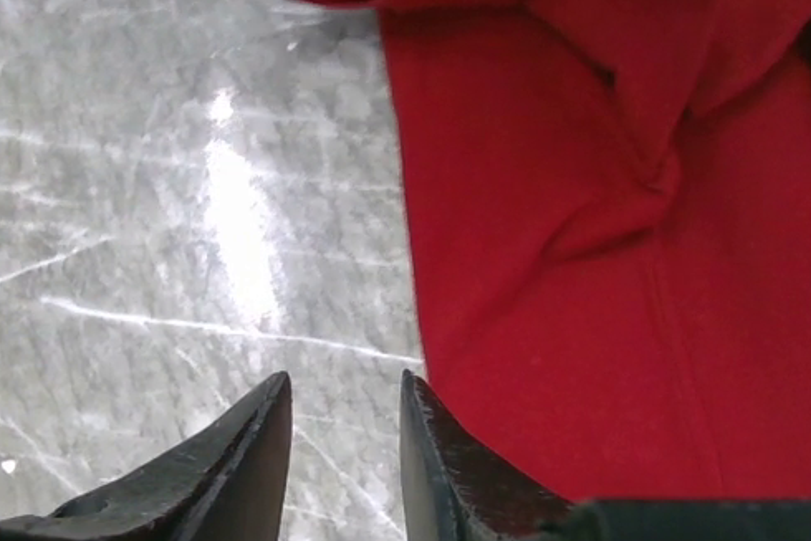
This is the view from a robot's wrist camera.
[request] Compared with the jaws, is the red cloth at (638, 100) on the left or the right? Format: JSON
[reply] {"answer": "right"}
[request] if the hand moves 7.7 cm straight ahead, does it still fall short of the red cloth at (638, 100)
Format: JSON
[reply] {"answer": true}
